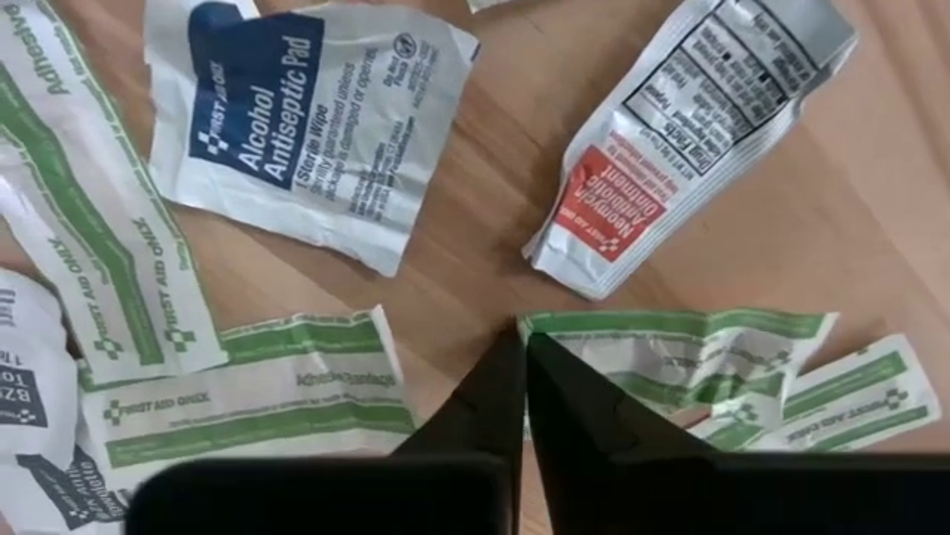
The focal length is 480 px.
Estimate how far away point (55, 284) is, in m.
0.08
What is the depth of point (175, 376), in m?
0.10
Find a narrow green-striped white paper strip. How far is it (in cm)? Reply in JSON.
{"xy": [305, 399], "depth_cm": 10.0}
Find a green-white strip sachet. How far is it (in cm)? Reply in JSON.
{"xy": [690, 358], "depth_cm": 9.8}
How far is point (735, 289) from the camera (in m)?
0.09
